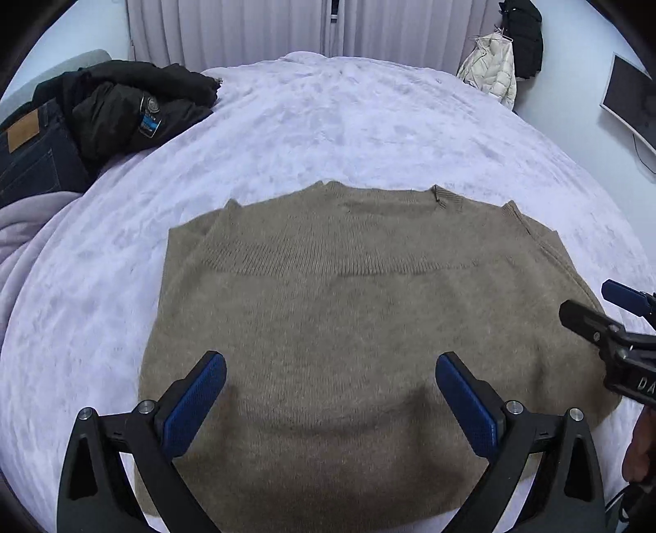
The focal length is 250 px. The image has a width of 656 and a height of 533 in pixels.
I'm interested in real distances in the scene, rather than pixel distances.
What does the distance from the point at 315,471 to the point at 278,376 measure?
0.066 meters

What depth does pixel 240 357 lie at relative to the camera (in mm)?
157

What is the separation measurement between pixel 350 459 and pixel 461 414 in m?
0.078

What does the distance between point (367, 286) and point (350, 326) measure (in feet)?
0.118

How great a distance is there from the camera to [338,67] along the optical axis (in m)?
0.686

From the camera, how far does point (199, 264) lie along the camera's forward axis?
0.195 m

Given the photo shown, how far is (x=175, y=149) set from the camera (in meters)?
0.348

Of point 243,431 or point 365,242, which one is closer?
point 243,431

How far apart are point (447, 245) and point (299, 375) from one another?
174mm

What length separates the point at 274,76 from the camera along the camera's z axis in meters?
0.645

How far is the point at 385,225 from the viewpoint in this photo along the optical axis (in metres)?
0.232

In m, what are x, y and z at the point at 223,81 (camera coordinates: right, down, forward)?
(-0.407, -0.757, 0.679)

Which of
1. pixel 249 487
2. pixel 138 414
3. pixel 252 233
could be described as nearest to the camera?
pixel 138 414

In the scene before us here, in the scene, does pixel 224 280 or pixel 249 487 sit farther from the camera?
pixel 224 280

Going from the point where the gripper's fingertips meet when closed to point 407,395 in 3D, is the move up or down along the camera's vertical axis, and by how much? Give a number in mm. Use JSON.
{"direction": "down", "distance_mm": 36}

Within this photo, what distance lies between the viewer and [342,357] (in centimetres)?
15.8

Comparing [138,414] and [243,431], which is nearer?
[138,414]

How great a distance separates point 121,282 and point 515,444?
0.996 feet

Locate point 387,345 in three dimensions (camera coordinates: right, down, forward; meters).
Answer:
(0.038, 0.044, 0.162)

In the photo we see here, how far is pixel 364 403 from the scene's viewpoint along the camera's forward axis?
0.134 m

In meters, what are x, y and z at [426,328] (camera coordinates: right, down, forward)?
(0.068, 0.034, 0.167)

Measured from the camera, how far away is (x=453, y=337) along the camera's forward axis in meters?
0.159

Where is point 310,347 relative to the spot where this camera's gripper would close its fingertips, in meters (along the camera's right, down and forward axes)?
(-0.013, 0.010, 0.033)

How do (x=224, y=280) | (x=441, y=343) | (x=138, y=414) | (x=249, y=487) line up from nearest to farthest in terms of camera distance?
(x=138, y=414) → (x=249, y=487) → (x=441, y=343) → (x=224, y=280)

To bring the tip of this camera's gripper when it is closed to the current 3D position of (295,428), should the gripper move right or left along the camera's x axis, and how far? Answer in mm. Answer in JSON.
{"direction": "left", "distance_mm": 20}

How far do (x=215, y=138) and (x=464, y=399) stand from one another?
0.460 m

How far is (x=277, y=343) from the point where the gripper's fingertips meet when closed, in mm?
50
